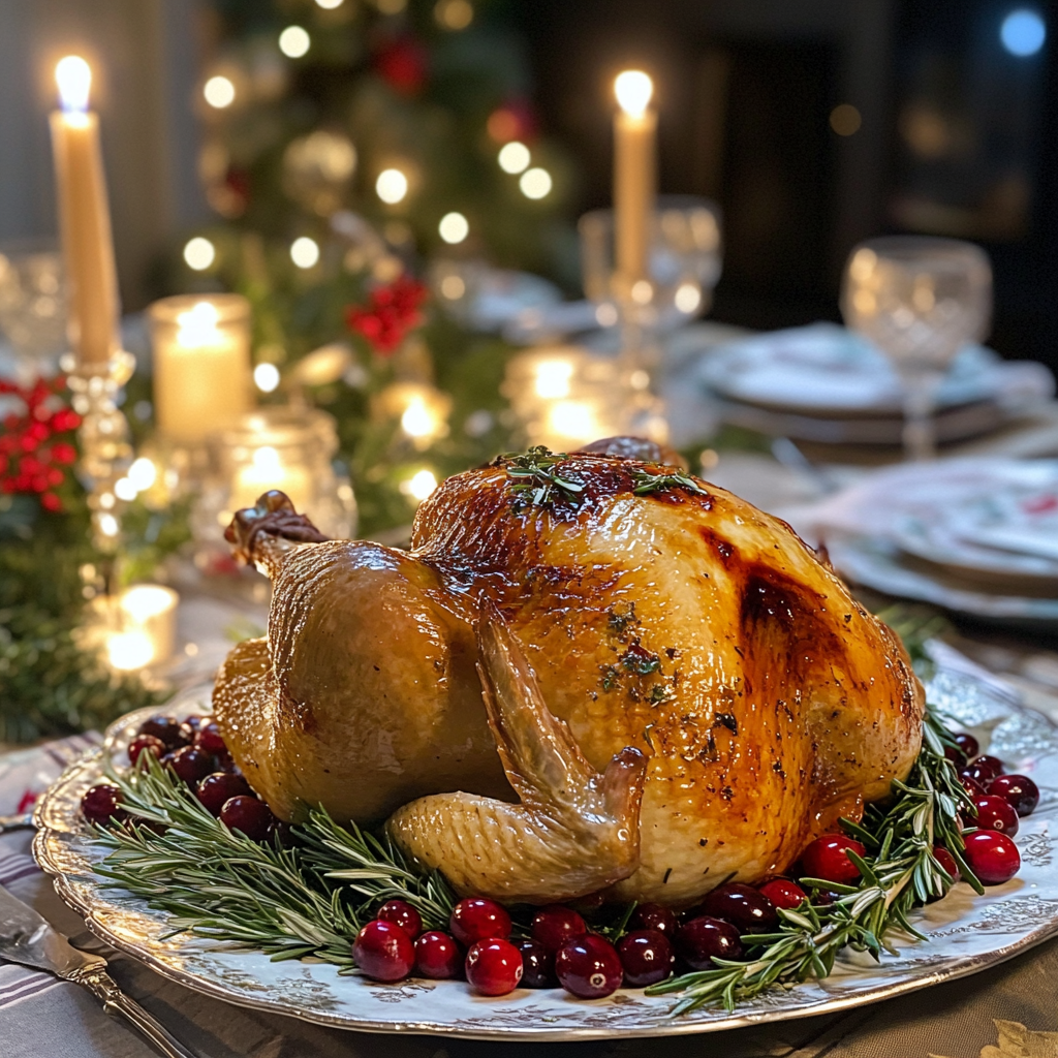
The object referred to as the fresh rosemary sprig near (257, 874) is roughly 0.16 m long.
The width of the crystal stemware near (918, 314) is 0.10 m.
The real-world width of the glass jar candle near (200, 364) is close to 0.07 m.
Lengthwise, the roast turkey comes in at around 0.31 m.
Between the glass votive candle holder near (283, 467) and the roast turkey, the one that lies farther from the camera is the glass votive candle holder.
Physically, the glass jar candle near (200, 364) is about 0.11 m in length.
